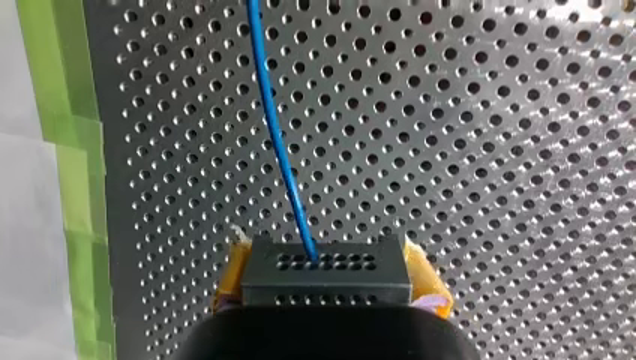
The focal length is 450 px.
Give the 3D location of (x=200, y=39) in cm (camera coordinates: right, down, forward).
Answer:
(-8.4, -10.7, 31.8)

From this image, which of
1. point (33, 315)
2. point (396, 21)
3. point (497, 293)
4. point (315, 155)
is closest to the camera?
point (396, 21)

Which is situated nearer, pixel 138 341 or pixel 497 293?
pixel 497 293

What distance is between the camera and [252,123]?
0.339 m

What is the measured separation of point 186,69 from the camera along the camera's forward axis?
0.327 meters

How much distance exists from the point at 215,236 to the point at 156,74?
0.139 m

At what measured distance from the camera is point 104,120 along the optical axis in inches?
13.88

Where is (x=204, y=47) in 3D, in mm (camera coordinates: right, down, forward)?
(-81, -102, 318)

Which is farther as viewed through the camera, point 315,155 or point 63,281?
point 63,281

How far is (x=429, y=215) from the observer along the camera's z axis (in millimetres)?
355

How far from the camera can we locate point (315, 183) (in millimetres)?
354

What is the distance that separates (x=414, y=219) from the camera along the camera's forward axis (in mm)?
358

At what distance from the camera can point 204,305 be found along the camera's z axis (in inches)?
16.64

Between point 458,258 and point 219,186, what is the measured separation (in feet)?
0.668

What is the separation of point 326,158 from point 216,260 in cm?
14.0

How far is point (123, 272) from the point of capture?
0.417 metres

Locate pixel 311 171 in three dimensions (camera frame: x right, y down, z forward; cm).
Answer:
(-0.7, -1.6, 35.0)

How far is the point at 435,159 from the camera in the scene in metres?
0.334

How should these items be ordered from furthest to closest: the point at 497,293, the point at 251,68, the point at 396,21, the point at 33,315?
1. the point at 33,315
2. the point at 497,293
3. the point at 251,68
4. the point at 396,21

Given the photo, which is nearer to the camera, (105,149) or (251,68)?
(251,68)

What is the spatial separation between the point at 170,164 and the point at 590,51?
0.310 meters

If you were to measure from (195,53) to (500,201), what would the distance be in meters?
0.251

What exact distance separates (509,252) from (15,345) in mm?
511
